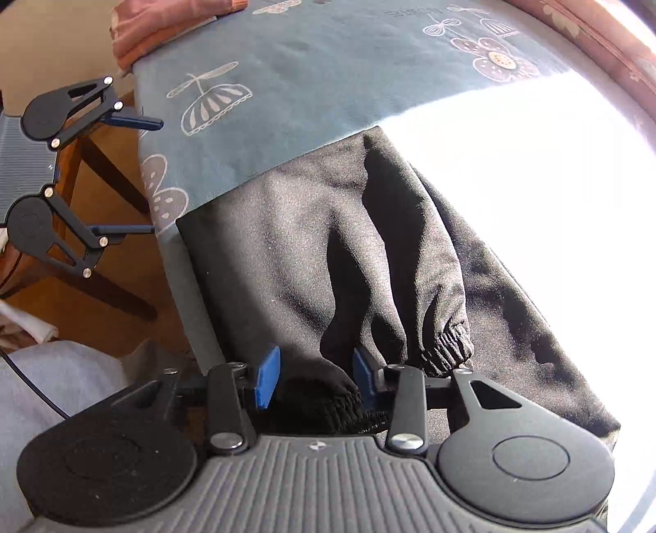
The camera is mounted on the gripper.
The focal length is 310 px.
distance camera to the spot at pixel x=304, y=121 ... 303 millimetres
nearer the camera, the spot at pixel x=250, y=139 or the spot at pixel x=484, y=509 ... the spot at pixel x=484, y=509
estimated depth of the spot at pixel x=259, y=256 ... 243 millimetres
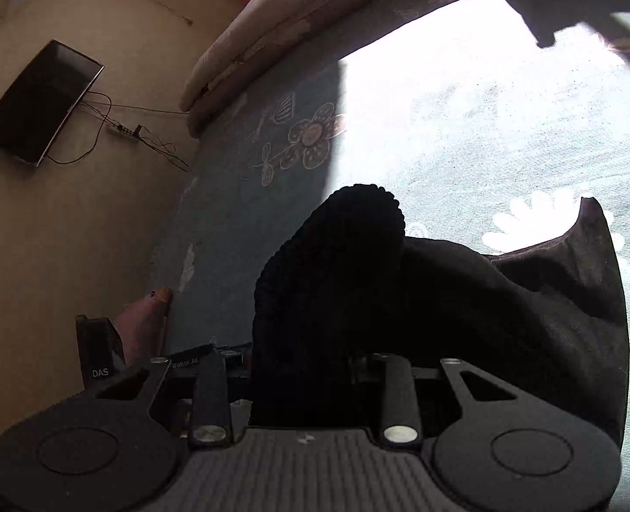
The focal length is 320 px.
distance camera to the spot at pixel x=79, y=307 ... 1227 millimetres
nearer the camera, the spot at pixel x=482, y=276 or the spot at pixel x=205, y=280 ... the spot at pixel x=482, y=276
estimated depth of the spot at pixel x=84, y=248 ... 1279 millimetres
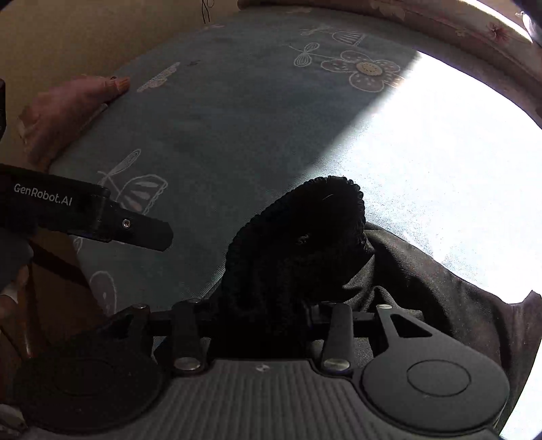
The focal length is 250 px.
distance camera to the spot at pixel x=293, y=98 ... 363 millimetres
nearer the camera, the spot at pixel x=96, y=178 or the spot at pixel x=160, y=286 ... the spot at pixel x=160, y=286
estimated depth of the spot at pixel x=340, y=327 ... 76 millimetres
